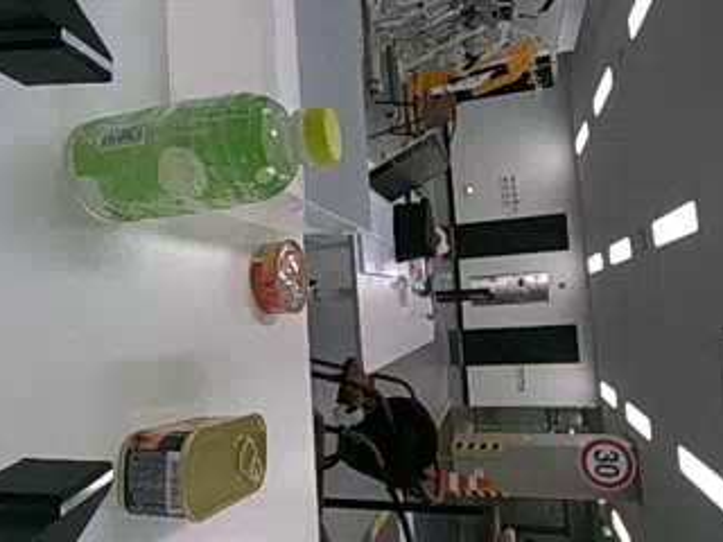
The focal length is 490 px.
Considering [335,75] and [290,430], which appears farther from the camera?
[335,75]

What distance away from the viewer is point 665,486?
5.508 meters

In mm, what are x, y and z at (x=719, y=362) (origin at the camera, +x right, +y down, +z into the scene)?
(2948, 756, 4048)

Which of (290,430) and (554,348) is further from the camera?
(554,348)

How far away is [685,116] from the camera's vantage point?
4.361 m

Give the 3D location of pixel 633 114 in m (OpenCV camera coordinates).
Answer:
(3.161, -1.827, 5.695)

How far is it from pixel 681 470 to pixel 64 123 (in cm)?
623.3

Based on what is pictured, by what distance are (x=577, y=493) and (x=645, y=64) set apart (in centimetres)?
552.2

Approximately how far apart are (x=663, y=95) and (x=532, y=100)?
3.234 meters

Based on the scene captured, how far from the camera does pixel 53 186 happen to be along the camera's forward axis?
0.267 meters

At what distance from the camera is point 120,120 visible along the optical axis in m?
0.276

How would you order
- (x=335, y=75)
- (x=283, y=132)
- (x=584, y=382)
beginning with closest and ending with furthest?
(x=283, y=132), (x=335, y=75), (x=584, y=382)

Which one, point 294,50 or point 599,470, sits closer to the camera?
point 294,50

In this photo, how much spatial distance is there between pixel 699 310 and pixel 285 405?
493.7 centimetres

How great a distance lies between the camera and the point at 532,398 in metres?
8.238

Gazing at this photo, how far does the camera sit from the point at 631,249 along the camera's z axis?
617.3cm

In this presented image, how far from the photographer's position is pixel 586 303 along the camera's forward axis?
783.2cm

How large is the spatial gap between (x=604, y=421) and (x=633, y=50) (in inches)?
214.98

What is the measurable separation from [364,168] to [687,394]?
531.9 cm

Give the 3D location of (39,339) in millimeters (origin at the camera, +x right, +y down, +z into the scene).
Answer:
(-168, 36, 252)

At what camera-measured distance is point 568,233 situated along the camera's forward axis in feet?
25.710

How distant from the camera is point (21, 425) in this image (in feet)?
0.784

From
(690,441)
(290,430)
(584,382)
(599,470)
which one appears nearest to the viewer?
(290,430)
